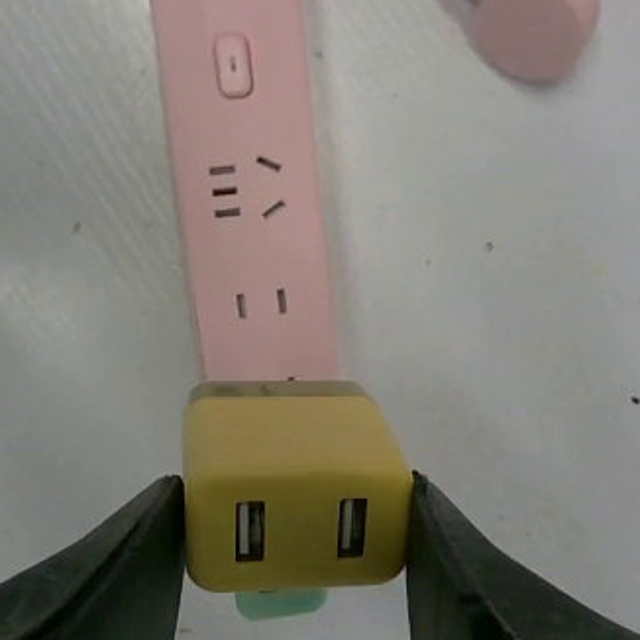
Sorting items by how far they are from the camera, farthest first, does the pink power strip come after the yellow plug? No
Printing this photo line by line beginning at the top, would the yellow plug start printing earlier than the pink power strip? No
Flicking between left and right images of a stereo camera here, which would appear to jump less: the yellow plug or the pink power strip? The pink power strip
